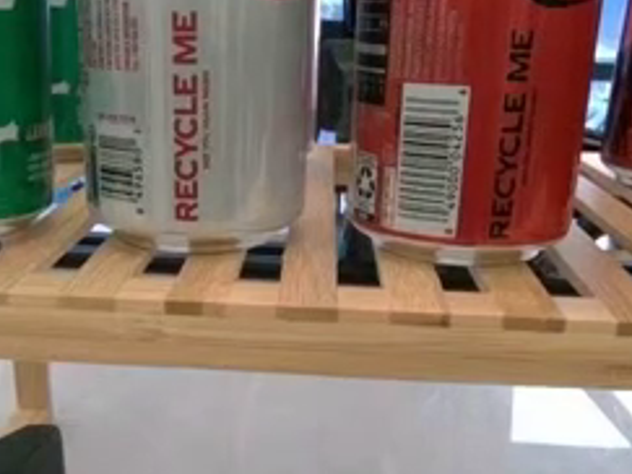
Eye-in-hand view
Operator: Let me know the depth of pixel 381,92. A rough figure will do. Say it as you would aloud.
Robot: twenty-four centimetres
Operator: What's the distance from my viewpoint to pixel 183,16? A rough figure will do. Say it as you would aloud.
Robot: twenty-two centimetres
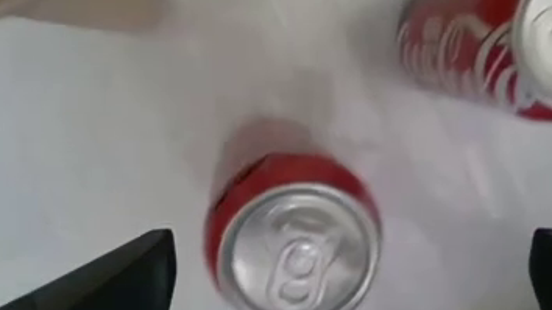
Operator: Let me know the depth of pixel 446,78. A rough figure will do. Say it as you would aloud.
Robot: twenty-one centimetres
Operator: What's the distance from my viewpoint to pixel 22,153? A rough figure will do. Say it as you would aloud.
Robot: twenty-eight centimetres
